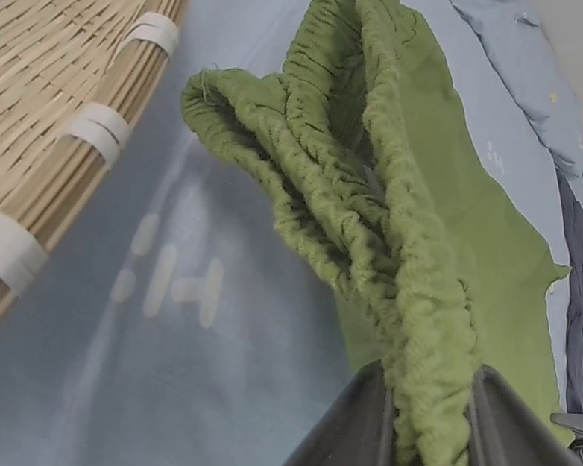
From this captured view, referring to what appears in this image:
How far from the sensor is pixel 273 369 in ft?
0.581

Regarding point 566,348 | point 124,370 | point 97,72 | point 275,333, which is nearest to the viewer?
point 97,72

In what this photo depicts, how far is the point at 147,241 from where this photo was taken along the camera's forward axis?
150mm

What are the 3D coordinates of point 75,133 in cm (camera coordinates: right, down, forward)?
(-4.3, -1.7, 7.3)

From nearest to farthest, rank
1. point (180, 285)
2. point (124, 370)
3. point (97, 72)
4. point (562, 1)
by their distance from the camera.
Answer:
point (97, 72) → point (124, 370) → point (180, 285) → point (562, 1)

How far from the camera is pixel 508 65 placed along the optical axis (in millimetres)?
543

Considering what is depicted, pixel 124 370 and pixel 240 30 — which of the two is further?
pixel 240 30

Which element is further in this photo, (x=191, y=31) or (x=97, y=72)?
(x=191, y=31)

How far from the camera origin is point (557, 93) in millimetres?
634

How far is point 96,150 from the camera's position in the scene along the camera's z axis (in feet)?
0.245

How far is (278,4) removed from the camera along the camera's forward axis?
21.7 cm

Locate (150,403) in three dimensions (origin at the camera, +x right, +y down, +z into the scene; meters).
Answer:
(-0.053, 0.061, 0.140)

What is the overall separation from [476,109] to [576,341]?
1.412 ft

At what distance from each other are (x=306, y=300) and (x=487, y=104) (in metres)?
0.429

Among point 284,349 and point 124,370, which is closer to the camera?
point 124,370

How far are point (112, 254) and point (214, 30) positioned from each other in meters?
0.117

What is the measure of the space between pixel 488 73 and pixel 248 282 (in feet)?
1.750

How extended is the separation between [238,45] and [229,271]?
114 mm

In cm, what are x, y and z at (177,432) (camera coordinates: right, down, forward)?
(-4.5, 7.3, 14.3)

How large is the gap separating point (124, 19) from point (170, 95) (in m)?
0.052

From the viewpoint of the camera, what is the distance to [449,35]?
41.9 cm

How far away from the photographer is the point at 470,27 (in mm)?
492

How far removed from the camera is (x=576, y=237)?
68.9cm
